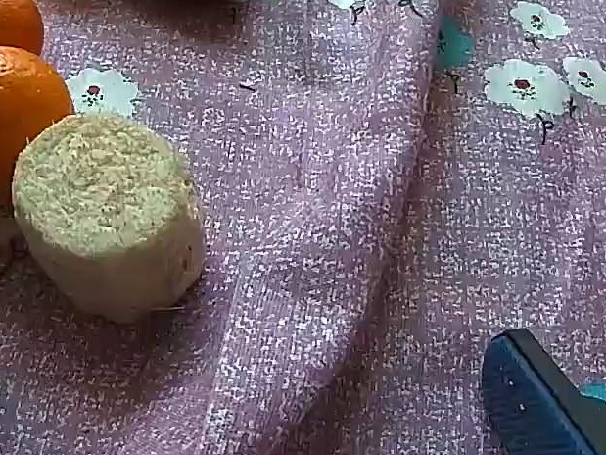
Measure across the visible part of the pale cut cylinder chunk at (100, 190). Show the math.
Physical size: about 3.9 cm
Endpoints: (65, 117), (157, 308)
Size in the image = sqrt((157 - 65)^2 + (308 - 117)^2) = 212 px
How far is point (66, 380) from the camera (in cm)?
10.9
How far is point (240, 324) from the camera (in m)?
0.095
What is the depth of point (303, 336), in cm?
9.4
